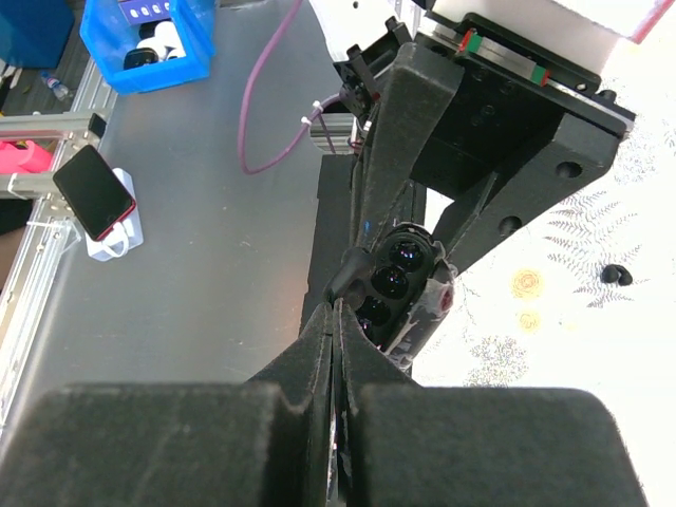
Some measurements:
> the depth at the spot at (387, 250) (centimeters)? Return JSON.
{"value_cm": 17.8}
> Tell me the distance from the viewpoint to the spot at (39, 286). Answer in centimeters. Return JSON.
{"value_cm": 59.7}
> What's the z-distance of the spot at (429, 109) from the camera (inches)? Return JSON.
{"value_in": 5.4}
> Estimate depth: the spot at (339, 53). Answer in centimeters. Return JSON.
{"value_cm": 41.1}
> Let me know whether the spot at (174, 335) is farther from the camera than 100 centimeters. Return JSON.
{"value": false}
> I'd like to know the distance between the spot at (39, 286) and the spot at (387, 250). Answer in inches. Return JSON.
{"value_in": 24.4}
